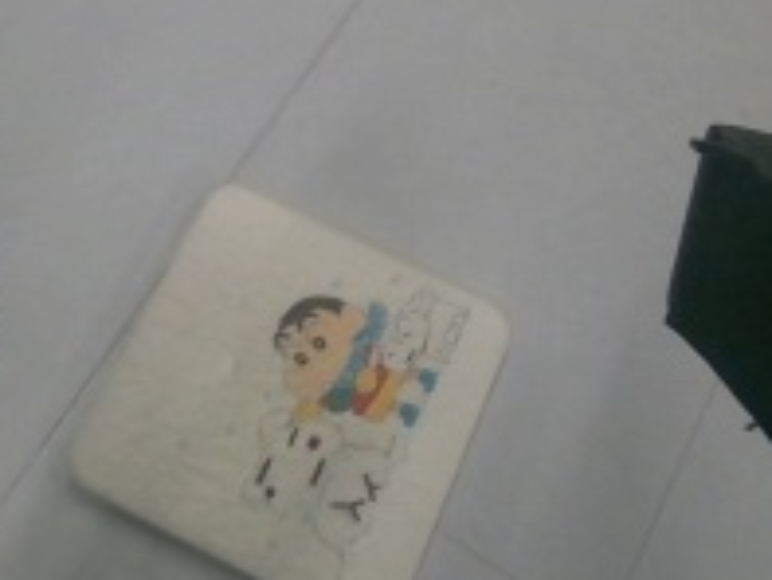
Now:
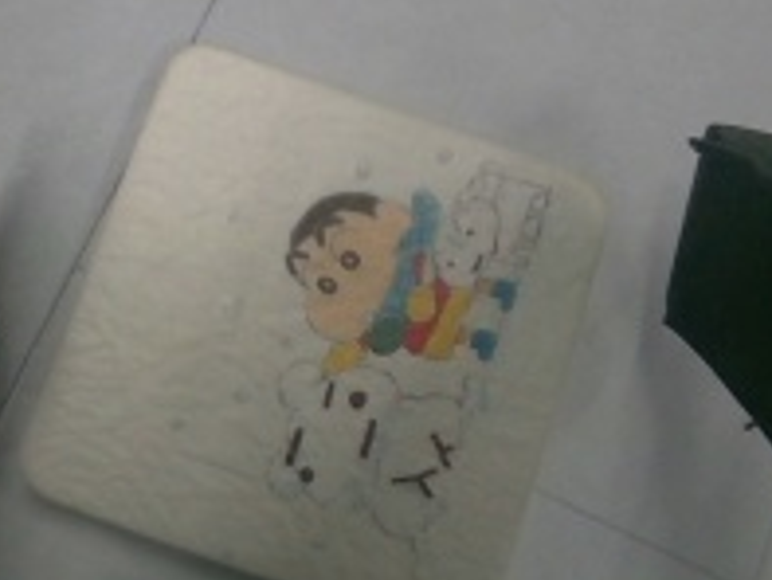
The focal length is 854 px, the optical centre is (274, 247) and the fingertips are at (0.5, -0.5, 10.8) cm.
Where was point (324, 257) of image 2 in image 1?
[301, 339]
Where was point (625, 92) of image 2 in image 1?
[535, 249]
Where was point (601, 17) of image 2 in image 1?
[523, 195]
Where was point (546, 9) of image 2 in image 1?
[484, 186]
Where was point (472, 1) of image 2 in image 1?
[431, 175]
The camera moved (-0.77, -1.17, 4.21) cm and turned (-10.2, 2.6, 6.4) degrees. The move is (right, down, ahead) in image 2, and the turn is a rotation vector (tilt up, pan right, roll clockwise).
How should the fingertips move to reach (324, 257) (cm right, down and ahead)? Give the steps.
Match in image 1: (301, 339)
Lens distortion: small
Without the rotation = (301, 339) rotated by (10.2, -2.6, -6.4) degrees = (264, 185)
Parallax in y = 185 - 257 = -72 px
Pixels from centre = 185 - 247 = -62 px
Depth = (focal length · move down - pixels from centre · move ahead) / parallax = (854 · (-1.17) - (-62) · 4.21) / (-72) = (-999.18 - (-261.02)) / (-72) = -738.16 / (-72) = 10.3 cm
Right of the camera = (x - centre x) · depth / focal length = (324 - 274) · 10.3 / 854 = 0.6 cm
Down from the camera = (y - centre y) · depth / focal length = (257 - 247) · 10.3 / 854 = 0.1 cm
Offset = (right, down, depth) - fingertips = (0.6, 0.1, 10.3) - (0.5, -0.5, 10.8) = (0.1, 0.6, -0.5) cm
Is that point where the fingertips would close? yes
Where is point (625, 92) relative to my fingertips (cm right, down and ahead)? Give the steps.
Match in image 1: (535, 249)
Lens distortion: small
Without the rotation = (535, 249) rotated by (10.2, -2.6, -6.4) degrees = (488, 69)
Parallax in x = 488 - 625 = -137 px
Pixels from centre = 488 - 274 = 214 px
Depth = (focal length · move right - pixels from centre · move ahead) / parallax = (854 · (-0.77) - 214 · 4.21) / (-137) = (-657.58 - 900.94) / (-137) = -1558.52 / (-137) = 11.4 cm
Right of the camera = (x - centre x) · depth / focal length = (625 - 274) · 11.4 / 854 = 4.7 cm
Down from the camera = (y - centre y) · depth / focal length = (92 - 247) · 11.4 / 854 = -2.1 cm
Offset = (right, down, depth) - fingertips = (4.7, -2.1, 11.4) - (0.5, -0.5, 10.8) = (4.2, -1.6, 0.6) cm
Is that point where the fingertips would close? maybe
